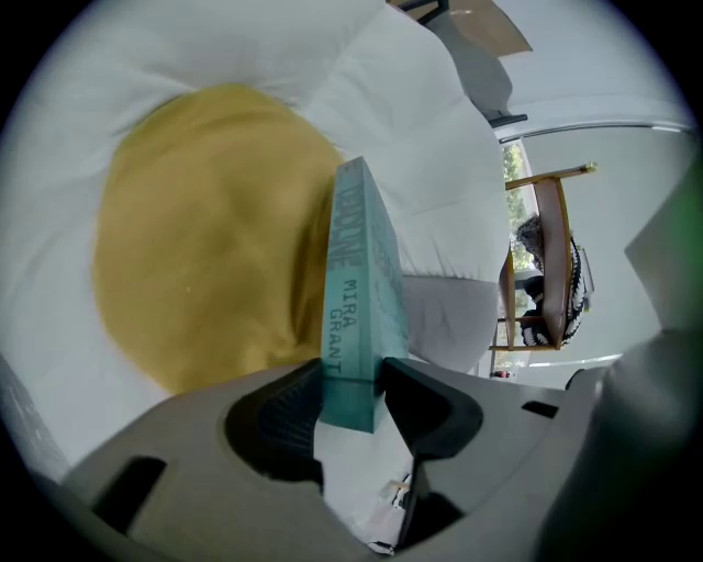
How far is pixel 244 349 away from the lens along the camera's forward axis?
0.103m

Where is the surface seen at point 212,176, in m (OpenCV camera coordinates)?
(-0.102, -0.076, 0.088)

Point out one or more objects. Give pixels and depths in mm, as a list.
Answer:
- book (358, 285): 102 mm

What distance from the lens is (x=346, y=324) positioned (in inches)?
3.84

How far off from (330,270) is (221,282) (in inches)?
3.03

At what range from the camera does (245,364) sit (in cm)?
10.1

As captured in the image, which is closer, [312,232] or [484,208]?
[312,232]

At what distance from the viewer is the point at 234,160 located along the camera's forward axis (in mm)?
101

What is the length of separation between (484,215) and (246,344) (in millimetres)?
490

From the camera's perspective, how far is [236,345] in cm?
10.0

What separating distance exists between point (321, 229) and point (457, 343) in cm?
35.7

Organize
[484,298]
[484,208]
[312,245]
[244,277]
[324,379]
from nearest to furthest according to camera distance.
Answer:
[324,379] → [244,277] → [312,245] → [484,208] → [484,298]

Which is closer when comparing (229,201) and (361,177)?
(229,201)

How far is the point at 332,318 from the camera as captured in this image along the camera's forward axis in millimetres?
100

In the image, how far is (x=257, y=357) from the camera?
0.109m

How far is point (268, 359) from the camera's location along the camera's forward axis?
0.116 meters

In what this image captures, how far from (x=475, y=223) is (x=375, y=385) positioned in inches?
16.07

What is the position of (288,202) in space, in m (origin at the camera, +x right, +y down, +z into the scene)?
(-0.060, -0.073, 0.143)
